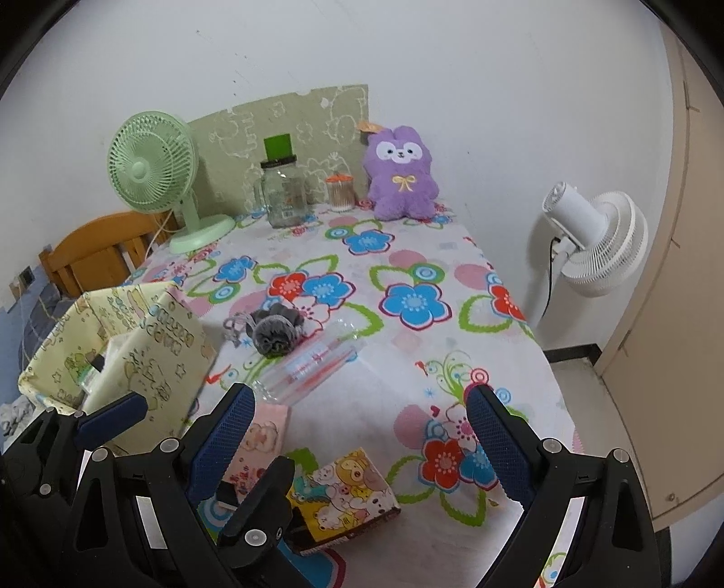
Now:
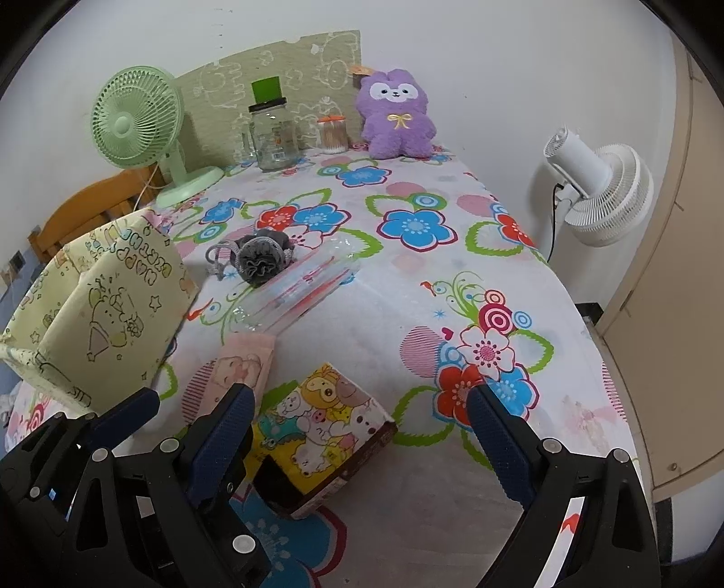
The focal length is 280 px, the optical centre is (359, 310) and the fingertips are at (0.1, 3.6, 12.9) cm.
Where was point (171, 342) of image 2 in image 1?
[193, 402]
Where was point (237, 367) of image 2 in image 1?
[257, 432]
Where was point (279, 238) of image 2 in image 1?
[291, 315]
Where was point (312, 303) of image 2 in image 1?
[321, 380]
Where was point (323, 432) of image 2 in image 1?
[344, 502]
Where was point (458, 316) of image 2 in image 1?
[445, 394]
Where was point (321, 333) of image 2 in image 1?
[328, 406]
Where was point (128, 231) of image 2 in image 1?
[155, 307]
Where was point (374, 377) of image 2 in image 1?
[371, 447]
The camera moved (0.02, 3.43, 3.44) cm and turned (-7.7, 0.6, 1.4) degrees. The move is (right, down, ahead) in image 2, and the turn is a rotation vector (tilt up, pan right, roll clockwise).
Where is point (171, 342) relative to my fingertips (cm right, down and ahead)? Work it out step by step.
Same point in image 1: (193, 402)
Lens distortion: too large to triangulate
Estimated depth ≈ 19.8 cm
Right of the camera ≈ -16.1 cm
Down from the camera ≈ 2.7 cm
From the fingertips = (right, down, depth) - fingertips = (-16.1, 2.7, 19.8) - (0.1, 3.6, 12.9) = (-16.2, -0.9, 6.9) cm
Between the fingers? no
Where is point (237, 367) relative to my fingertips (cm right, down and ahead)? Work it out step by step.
Same point in image 1: (257, 432)
Lens distortion: too large to triangulate
Estimated depth ≈ 16.5 cm
Right of the camera ≈ -7.8 cm
Down from the camera ≈ 3.7 cm
From the fingertips = (right, down, depth) - fingertips = (-7.8, 3.7, 16.5) - (0.1, 3.6, 12.9) = (-7.9, 0.1, 3.6) cm
Between the fingers? no
